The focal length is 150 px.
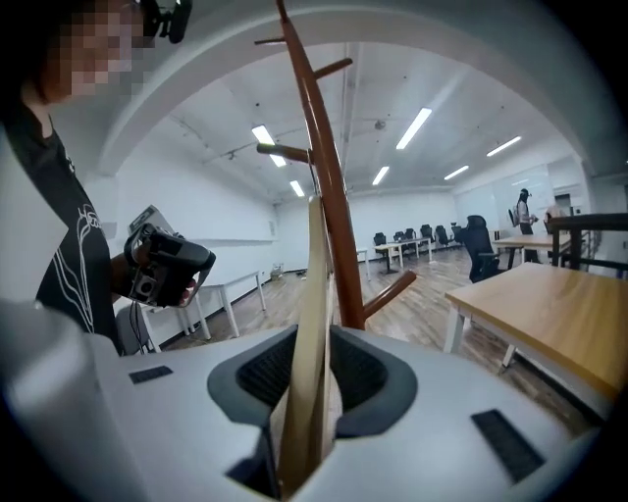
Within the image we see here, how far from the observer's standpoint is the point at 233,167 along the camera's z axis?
281.9 cm

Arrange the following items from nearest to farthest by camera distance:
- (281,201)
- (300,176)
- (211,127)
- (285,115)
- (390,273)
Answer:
(211,127), (285,115), (390,273), (300,176), (281,201)

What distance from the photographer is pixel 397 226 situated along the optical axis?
531.3 cm

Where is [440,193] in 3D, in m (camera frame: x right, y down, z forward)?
(5.342, -2.463, 4.937)

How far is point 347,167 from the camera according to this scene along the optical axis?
425.6 centimetres

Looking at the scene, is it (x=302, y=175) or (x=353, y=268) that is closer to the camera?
(x=353, y=268)

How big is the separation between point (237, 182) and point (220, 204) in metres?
0.974

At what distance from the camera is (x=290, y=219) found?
18.595ft

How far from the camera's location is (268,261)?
15.922 ft

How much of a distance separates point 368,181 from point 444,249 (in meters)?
4.204

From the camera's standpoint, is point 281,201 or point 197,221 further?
point 281,201

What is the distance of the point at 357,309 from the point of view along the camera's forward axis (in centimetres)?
17.2

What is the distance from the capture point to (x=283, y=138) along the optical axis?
2508 millimetres

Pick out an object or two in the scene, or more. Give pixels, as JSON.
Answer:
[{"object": "hanger", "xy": [316, 295]}]

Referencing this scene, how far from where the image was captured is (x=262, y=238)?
4506 millimetres

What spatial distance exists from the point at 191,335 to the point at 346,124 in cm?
451.2

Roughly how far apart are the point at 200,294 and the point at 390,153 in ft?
18.342

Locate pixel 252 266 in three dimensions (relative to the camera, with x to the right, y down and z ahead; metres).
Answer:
(-1.671, 0.399, 3.855)
